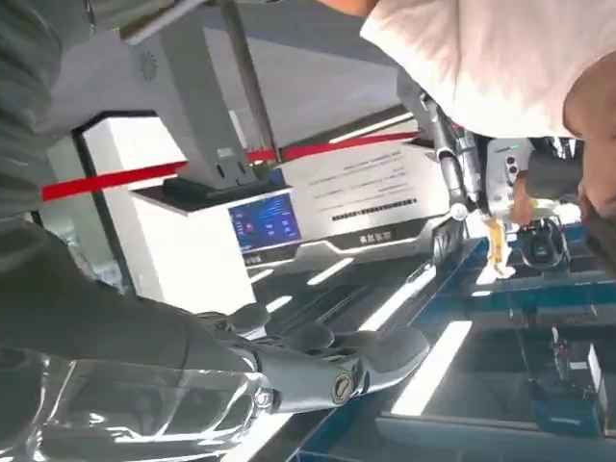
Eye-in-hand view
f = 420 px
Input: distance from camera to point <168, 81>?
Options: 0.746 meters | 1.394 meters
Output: 1.394 meters
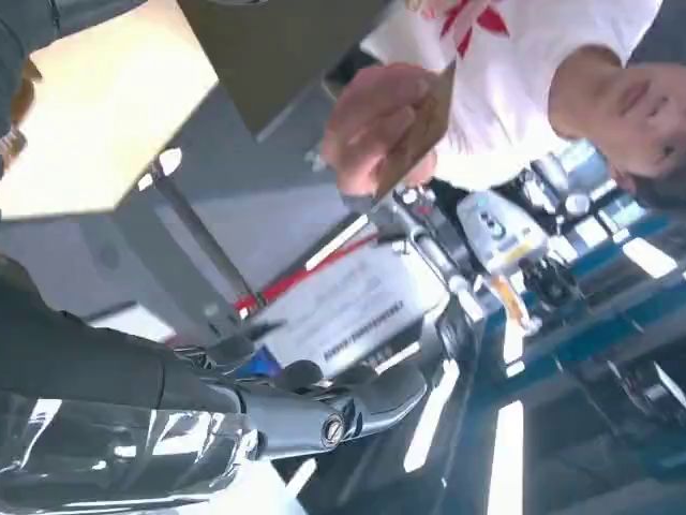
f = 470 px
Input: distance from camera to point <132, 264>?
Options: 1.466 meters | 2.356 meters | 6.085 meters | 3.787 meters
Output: 1.466 meters
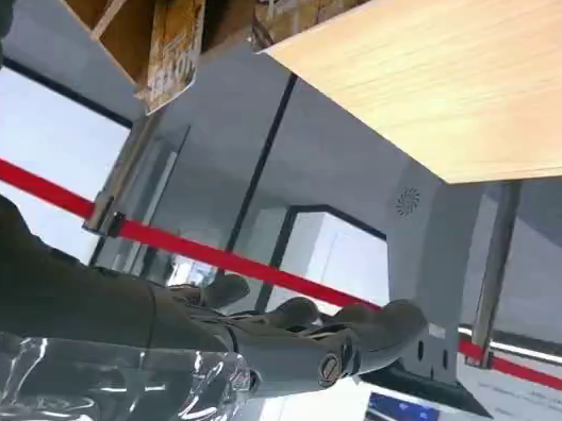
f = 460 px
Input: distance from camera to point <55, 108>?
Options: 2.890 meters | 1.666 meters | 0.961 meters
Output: 2.890 meters
